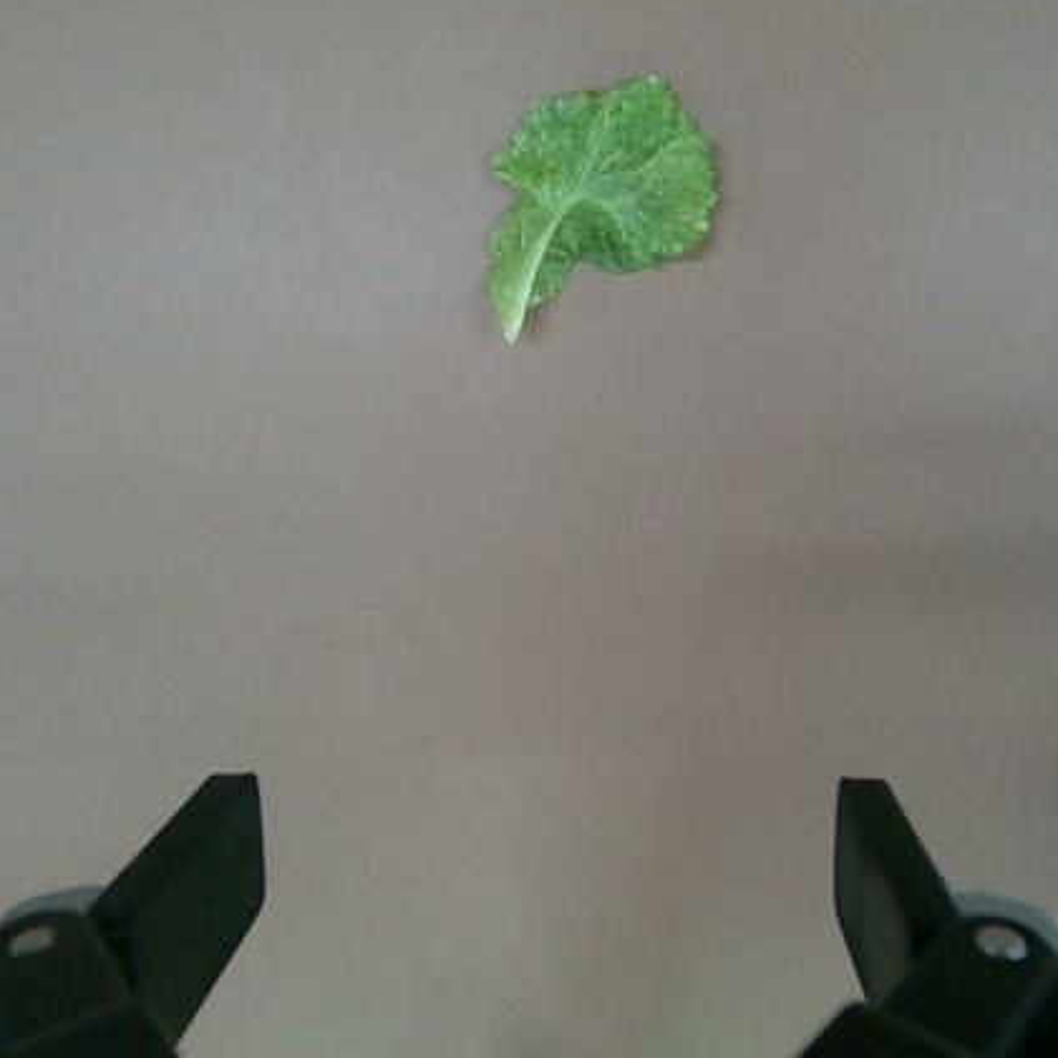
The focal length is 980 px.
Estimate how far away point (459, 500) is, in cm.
61.8
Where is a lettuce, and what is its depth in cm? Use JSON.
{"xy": [610, 170], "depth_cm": 57.4}
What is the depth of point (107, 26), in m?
0.58
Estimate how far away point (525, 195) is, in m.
0.59
